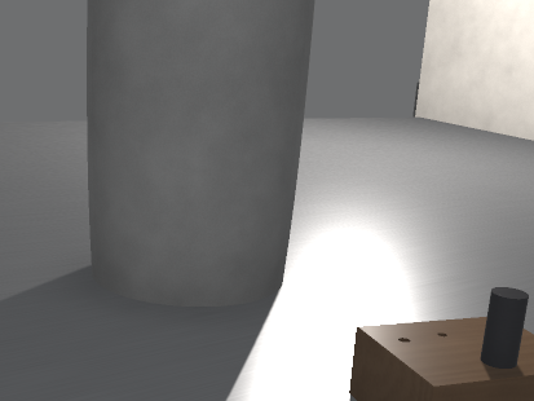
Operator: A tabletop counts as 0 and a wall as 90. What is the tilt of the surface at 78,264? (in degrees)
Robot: 0
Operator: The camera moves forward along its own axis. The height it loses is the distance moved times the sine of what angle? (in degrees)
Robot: 12
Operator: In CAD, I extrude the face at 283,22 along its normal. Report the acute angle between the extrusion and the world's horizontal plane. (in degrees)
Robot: 0
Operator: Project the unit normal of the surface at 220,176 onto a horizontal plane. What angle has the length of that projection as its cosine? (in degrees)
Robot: 2
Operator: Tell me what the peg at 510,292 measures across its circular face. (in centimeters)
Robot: 1.5
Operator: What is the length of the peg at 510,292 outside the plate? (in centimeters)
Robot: 2.9
